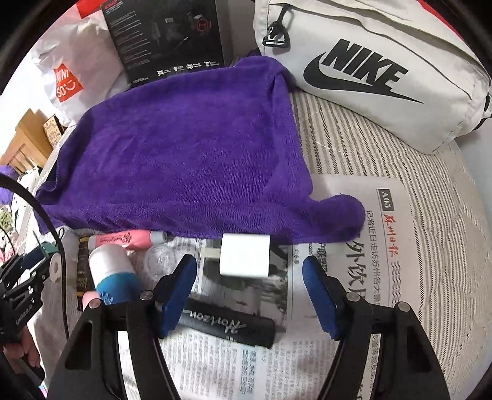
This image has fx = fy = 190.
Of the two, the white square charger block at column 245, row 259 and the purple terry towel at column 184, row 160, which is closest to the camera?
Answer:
The white square charger block
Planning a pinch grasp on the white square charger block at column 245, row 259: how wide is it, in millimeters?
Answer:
28mm
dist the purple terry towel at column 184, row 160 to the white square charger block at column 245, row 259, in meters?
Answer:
0.115m
